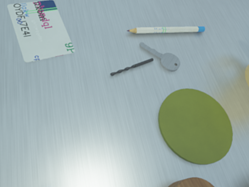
- So how far away from us is the card at pixel (40, 30) in this picture? (in centimeters)
= 24.9
- Could you tell me how far apart the coaster at pixel (195, 126) and the key at pixel (165, 58) really are? (in centimeters)
= 9.1
- Which one's nearer, the key at pixel (165, 58) or the coaster at pixel (195, 126)?
= coaster
- Which is nearer in depth, point (83, 35) or point (31, 96)?
= point (31, 96)
